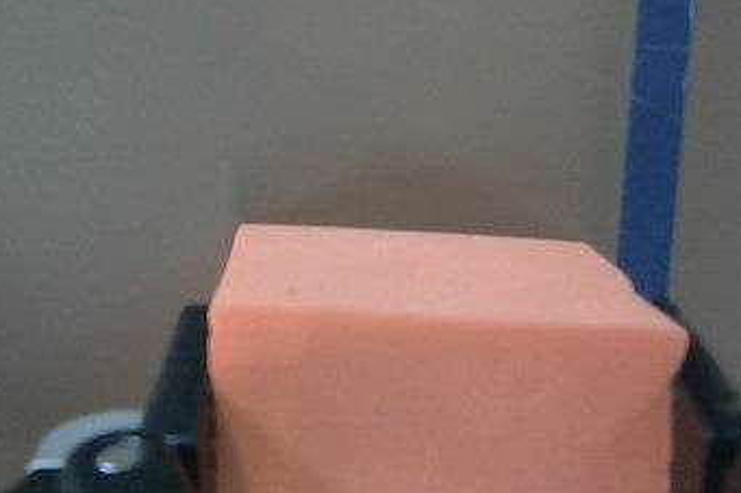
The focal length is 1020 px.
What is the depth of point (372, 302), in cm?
13.1
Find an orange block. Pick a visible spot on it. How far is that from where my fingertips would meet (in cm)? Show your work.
Where the fingertips would meet: at (427, 360), depth ≈ 15.9 cm
Orange block: at (446, 400), depth ≈ 12.7 cm
Forward = object depth − fingertip depth = 12.7 − 15.9 = -3.2 cm
Right of the fingertips ≈ 0.0 cm
Down from the fingertips ≈ -0.3 cm
Total distance = √(forward² + right² + down²) = √((-3.2)² + 0.0² + (-0.3)²) = 3.2 cm
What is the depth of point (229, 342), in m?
0.13
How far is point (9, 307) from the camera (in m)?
0.18
